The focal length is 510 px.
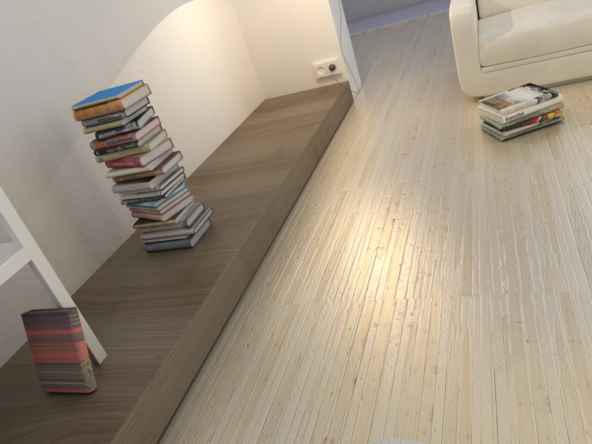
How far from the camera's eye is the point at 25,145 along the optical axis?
6.67 feet

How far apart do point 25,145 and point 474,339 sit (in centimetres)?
180

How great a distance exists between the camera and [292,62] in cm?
391

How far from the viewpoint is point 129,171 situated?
6.84 feet

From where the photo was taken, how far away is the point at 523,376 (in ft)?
4.40

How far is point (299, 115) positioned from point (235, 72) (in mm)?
646

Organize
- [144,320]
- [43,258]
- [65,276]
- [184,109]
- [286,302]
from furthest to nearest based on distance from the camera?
[184,109], [65,276], [286,302], [144,320], [43,258]

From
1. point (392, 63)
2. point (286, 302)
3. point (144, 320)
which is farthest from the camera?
point (392, 63)

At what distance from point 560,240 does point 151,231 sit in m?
1.64

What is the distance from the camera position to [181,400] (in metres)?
1.65

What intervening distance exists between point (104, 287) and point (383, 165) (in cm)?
152

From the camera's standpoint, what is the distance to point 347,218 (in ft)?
7.77

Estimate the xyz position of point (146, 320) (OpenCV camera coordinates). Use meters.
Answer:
(-0.53, 0.35, 1.82)

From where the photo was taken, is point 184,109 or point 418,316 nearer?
point 418,316

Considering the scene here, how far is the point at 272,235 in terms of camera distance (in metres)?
2.37

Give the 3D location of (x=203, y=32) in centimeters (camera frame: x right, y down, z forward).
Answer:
(-61, -125, 338)

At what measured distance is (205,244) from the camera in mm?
2200

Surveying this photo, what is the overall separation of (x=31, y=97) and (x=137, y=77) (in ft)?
2.35

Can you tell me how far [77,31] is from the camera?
7.73ft

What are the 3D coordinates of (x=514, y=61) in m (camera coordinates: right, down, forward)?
(1.26, -0.92, 2.94)

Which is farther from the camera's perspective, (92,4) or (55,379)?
(92,4)

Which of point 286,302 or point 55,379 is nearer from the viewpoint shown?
point 55,379

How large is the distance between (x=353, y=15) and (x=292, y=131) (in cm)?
465
